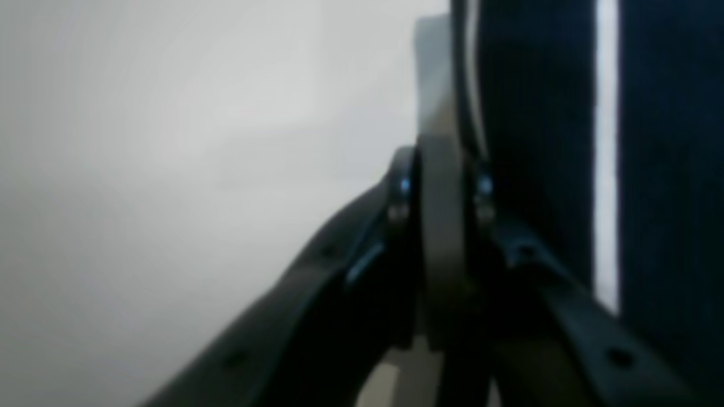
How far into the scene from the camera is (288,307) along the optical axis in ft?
0.232

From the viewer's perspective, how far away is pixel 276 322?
0.068 metres

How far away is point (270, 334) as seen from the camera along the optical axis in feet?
0.217

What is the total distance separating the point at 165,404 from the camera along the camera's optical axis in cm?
5.8

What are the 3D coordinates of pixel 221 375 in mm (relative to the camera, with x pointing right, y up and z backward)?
(-17, -21, -61)

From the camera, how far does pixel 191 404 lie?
0.057 metres

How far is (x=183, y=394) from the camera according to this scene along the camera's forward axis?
0.059 m

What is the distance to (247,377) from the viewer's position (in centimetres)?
6.0

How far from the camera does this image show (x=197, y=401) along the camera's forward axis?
0.057m

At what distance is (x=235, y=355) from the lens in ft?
0.209
